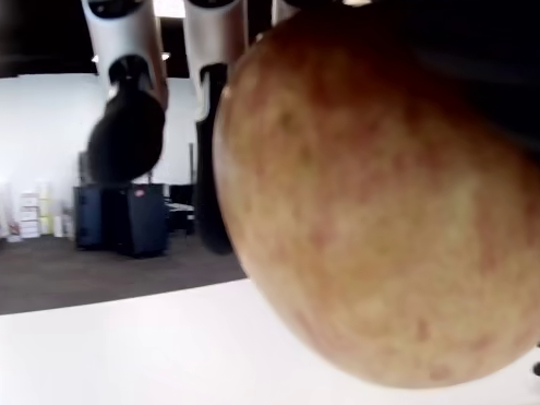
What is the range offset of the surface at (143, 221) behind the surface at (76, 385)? 368.1 cm
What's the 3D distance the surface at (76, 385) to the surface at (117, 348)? 9.2 cm
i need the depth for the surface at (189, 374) 37.3 cm
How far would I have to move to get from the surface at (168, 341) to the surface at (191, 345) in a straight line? 2.9 cm
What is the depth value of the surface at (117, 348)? 42.7 cm
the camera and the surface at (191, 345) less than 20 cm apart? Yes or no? No
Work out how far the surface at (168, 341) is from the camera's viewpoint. 45.4 cm
